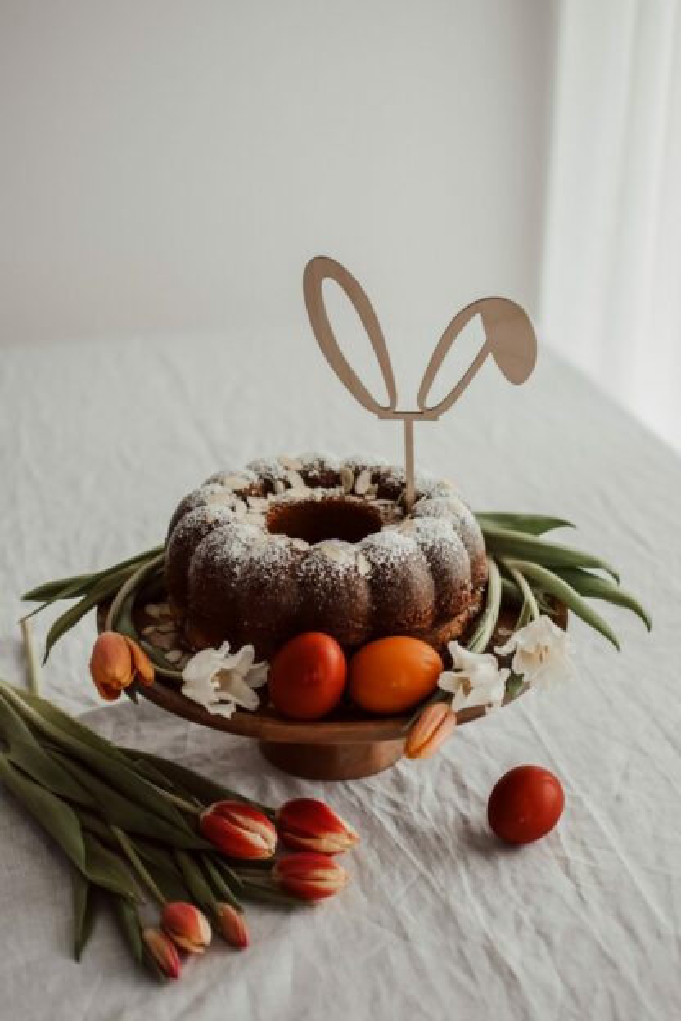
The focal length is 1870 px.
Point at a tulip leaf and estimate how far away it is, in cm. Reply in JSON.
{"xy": [130, 810], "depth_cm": 115.2}
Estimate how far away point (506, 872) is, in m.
1.155
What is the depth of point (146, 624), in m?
1.255
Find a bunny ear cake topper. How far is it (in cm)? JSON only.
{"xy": [496, 344], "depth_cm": 123.4}
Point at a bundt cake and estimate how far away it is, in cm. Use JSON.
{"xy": [323, 557], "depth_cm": 118.7}
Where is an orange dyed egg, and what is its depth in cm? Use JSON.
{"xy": [393, 674], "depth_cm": 114.3}
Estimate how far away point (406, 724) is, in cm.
113.9
